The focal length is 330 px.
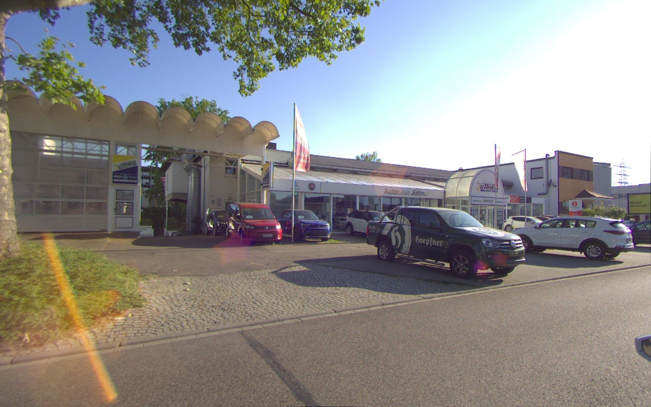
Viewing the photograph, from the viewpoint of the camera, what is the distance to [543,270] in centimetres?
955

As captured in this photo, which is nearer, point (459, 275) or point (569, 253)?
point (459, 275)

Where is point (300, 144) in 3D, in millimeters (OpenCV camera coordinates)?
(-1366, -2880, 16413)

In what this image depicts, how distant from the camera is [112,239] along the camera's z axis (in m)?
13.6

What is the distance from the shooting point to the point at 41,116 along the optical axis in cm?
1473

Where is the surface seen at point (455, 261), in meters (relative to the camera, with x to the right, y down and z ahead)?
(3.33, 1.40, 8.73)

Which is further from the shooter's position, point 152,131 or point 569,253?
point 152,131

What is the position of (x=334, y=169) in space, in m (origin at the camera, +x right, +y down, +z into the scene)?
(0.58, -3.06, 29.47)

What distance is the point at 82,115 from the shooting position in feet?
50.6

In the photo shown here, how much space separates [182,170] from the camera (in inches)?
1209

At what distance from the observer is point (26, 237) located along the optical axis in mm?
6178

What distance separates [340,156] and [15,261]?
3495cm

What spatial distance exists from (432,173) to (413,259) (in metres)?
25.7

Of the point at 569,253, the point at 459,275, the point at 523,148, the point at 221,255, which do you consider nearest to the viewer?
the point at 459,275

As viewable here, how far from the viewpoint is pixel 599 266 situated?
10.6 metres

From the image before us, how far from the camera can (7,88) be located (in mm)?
5599

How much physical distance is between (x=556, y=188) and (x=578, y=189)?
490cm

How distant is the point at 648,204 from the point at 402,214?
182 ft

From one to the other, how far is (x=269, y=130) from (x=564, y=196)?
36.7 metres

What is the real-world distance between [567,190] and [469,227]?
39109 mm

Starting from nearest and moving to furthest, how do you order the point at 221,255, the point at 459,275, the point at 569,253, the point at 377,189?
the point at 459,275 → the point at 221,255 → the point at 569,253 → the point at 377,189

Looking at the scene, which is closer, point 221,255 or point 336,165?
point 221,255

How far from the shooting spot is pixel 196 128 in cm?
1798
